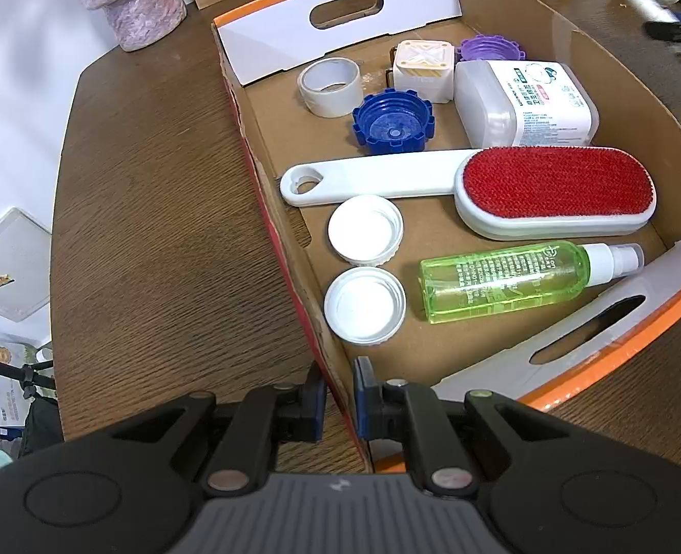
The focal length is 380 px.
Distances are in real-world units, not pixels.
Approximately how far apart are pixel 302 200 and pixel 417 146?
80mm

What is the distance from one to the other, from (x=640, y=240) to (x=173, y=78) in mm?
453

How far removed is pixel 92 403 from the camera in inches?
8.77

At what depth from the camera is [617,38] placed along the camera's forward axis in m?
0.265

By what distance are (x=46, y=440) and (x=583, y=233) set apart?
0.792 metres

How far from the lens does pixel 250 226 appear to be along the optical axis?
24.8cm

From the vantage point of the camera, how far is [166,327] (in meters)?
0.233

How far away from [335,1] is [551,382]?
1.176 ft

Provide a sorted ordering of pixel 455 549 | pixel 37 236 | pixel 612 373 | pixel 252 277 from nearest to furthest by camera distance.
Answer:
pixel 455 549
pixel 612 373
pixel 252 277
pixel 37 236

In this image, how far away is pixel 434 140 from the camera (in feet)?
0.805

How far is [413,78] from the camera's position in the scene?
24.0 cm

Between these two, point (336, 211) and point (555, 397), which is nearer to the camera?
point (555, 397)

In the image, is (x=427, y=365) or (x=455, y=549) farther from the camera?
(x=427, y=365)

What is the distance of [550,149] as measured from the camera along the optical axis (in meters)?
0.191

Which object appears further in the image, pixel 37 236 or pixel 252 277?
pixel 37 236

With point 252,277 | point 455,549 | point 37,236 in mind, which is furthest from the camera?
point 37,236

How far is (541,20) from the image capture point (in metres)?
0.201

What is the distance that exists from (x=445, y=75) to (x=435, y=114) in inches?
1.23

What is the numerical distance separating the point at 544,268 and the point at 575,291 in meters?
0.022

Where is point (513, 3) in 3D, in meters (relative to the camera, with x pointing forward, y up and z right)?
(0.217, 0.211, 0.134)

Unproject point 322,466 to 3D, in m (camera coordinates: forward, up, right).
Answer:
(0.184, -0.099, -0.009)

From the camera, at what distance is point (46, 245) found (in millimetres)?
730

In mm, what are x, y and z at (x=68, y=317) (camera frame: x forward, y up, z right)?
(255, -34, -223)
